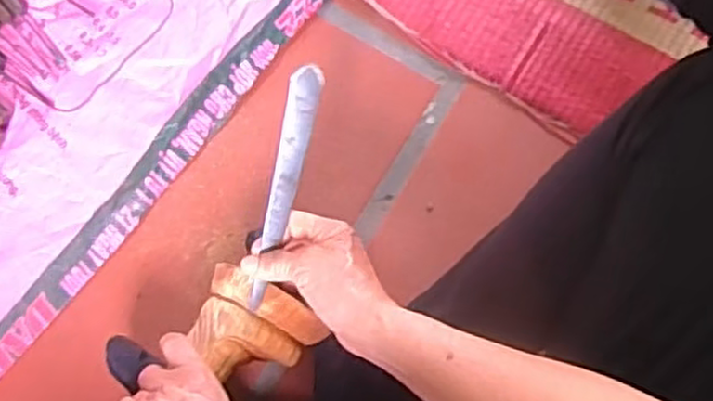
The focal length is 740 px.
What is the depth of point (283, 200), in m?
0.550
